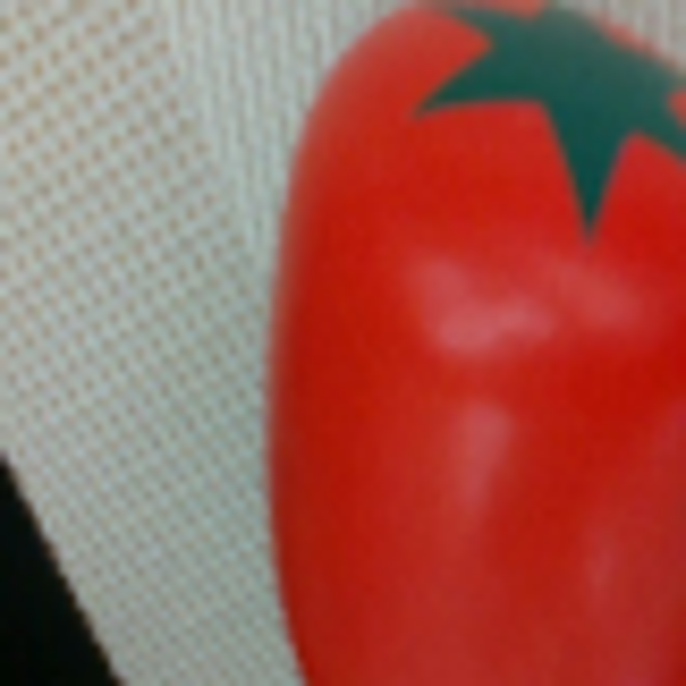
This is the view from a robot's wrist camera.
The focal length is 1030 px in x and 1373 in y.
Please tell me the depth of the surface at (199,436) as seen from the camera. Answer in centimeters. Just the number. 13.5
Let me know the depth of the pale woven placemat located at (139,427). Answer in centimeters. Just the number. 13.5
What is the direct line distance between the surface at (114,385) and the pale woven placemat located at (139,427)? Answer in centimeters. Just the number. 0.5
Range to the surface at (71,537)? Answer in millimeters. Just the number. 140
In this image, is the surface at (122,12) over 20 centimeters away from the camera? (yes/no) No
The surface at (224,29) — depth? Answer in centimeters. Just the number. 11.6
